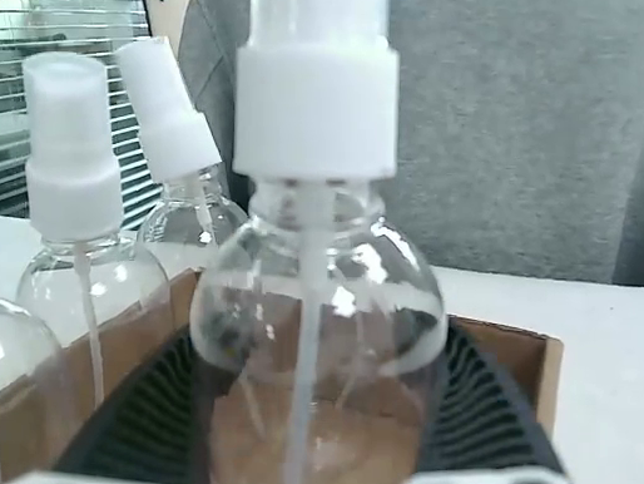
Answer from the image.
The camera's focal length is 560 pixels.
Q: Which object, the surface at column 178, row 157 or the surface at column 533, row 9, has more distance to the camera? Return JSON.
A: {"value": "surface at column 533, row 9"}
Q: Between the surface at column 88, row 83 and the surface at column 564, row 54, which is further from where the shot was taken? Return JSON.
A: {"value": "surface at column 564, row 54"}
Q: Is it the surface at column 499, row 307 or the surface at column 191, row 149 that's farther from the camera? Return JSON.
A: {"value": "surface at column 499, row 307"}
Q: Tell me how far it is between the surface at column 88, row 83 and the surface at column 178, row 157. Measure in m. A rough figure will do. Return JSON.
A: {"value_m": 0.05}
Q: Would the surface at column 505, row 187 be more than 0.6 meters from the camera in this shot? Return JSON.
A: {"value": false}
